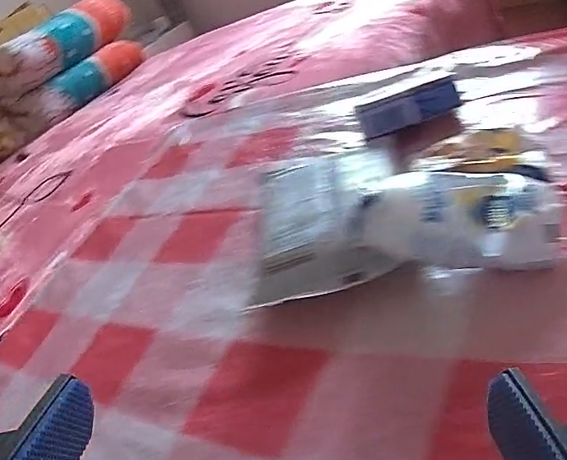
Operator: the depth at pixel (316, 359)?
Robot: About 219 mm
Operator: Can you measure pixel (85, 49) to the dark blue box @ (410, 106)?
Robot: About 2002 mm
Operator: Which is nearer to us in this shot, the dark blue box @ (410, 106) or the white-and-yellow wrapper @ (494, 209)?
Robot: The white-and-yellow wrapper
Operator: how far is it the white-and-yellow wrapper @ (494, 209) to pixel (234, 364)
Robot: About 140 mm
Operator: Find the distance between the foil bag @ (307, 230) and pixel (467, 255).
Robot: About 86 mm
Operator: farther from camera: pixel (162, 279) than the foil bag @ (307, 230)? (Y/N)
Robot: Y
